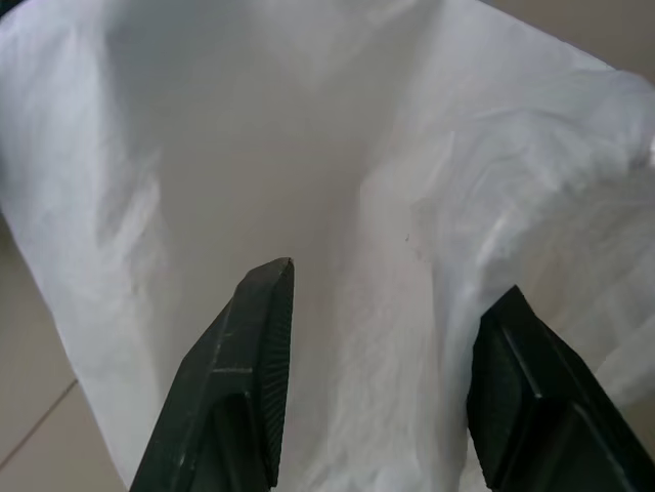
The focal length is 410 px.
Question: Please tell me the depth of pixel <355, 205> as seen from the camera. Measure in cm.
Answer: It's 19.0 cm away.

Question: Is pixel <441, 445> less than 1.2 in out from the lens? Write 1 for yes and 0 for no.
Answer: 0

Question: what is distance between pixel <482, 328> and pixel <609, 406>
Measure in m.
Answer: It's about 0.020 m.

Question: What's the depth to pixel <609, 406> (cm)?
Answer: The depth is 5.9 cm.

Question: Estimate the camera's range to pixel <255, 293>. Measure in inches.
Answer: It's 3.0 in away.

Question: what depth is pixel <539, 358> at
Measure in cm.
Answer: It's about 6.1 cm away.

